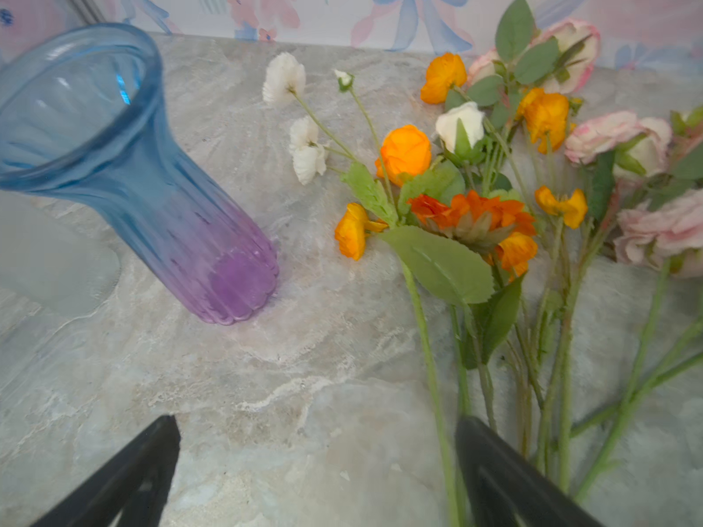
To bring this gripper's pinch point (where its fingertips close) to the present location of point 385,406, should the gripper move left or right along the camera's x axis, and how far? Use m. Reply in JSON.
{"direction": "right", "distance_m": 0.040}

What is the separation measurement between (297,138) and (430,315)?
0.789ft

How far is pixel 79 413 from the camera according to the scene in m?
0.269

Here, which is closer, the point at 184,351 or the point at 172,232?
the point at 172,232

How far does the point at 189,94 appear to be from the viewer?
465mm

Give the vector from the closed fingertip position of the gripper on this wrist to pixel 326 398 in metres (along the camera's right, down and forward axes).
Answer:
(-0.012, 0.065, 0.176)

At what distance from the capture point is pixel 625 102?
398 millimetres

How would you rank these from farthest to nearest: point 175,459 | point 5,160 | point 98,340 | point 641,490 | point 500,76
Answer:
point 500,76
point 98,340
point 641,490
point 5,160
point 175,459

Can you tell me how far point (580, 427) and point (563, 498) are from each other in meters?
0.241

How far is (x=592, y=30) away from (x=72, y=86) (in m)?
0.491

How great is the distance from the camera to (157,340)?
0.297 metres

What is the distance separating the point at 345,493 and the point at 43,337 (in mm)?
368

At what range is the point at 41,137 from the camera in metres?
0.143

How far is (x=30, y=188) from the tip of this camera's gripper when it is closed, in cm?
14.4

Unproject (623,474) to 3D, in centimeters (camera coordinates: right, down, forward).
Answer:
(19.8, 14.6, 24.5)

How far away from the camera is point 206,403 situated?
27.0 cm

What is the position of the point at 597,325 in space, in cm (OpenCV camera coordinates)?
(21.5, 5.2, 29.1)

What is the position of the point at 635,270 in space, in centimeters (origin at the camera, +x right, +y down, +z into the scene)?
(26.2, 0.6, 31.1)

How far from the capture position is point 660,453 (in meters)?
0.251

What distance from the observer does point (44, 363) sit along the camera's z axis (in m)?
0.289

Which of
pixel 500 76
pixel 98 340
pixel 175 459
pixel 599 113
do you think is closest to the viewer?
pixel 175 459

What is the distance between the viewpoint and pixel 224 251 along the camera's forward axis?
0.224 meters

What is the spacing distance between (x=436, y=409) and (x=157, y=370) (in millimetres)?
273

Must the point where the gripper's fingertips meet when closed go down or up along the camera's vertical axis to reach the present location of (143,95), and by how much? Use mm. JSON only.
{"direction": "up", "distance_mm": 119}

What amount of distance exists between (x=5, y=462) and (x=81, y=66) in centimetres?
36.0

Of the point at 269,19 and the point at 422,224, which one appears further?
the point at 269,19

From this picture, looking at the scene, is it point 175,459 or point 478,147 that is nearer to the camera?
point 175,459
